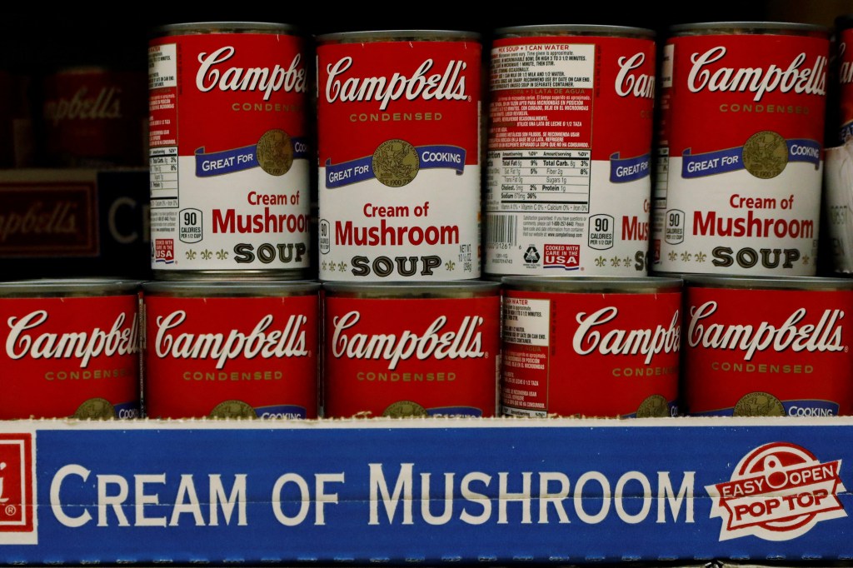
Checking: how far is the campbell's soup can located at [227, 150] from my camera right now? A rough figure will do.

About 59 centimetres.

Tell me the distance from the camera to the red and white can label located at [399, 160]. A rough figure will do.

About 58 centimetres.

Not the pixel distance, the real one: how far is the red and white can label located at [399, 160] from the metal can lid located at [594, 283]? A rough figure will do.

About 9 centimetres.

